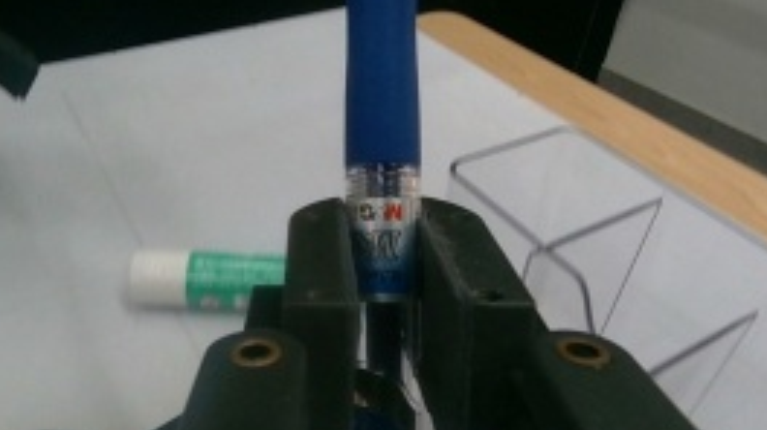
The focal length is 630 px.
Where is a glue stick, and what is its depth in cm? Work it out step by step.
Position in the image: (199, 280)
Endpoints: (206, 251), (206, 309)
Size in the image = 309 − 251 = 58 px
Physical size ≈ 2.6 cm
Distance = focal length × physical size / size in the image = 630 × 2.6 / 58 = 28.2 cm
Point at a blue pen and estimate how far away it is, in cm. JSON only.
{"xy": [396, 65], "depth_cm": 9.8}
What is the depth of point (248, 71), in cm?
48.0
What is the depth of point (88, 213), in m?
0.345
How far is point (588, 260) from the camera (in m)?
0.209
